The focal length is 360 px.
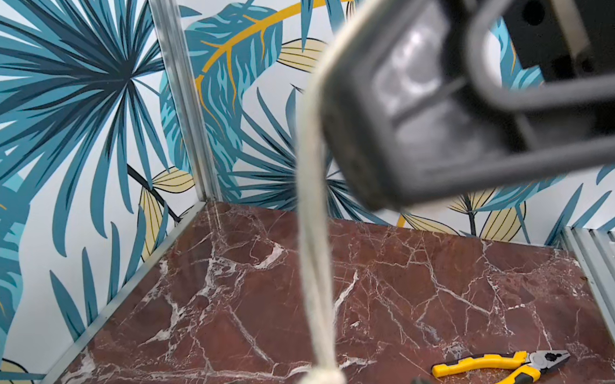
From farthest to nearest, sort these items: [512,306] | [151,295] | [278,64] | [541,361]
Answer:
[278,64] → [151,295] → [512,306] → [541,361]

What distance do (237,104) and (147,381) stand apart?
0.461 meters

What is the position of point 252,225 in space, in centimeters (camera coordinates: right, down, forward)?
(-10.4, 6.2, 71.6)

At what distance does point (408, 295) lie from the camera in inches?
21.95

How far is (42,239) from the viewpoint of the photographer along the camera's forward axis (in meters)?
0.496

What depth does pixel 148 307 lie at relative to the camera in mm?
569

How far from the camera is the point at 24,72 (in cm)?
45.5

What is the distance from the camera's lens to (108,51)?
22.30 inches

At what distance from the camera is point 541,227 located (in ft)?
2.208

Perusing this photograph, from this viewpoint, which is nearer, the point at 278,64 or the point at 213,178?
the point at 278,64

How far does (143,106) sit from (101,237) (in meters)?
0.219

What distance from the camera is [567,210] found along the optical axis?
0.641 metres

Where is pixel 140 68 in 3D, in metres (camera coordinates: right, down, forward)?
(-0.282, -0.197, 0.632)

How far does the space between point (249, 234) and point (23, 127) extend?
14.31 inches

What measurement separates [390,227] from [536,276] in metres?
0.251

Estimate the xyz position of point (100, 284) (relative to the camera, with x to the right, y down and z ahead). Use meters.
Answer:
(-0.324, 0.137, 0.592)

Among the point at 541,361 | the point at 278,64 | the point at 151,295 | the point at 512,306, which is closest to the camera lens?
the point at 541,361

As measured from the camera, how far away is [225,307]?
0.560 meters

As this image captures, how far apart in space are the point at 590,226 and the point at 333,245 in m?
0.480

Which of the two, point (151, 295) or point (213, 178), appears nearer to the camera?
point (151, 295)

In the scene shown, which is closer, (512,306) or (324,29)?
(512,306)

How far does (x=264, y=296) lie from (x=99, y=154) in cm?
32.4

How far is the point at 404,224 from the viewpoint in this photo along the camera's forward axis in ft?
2.422
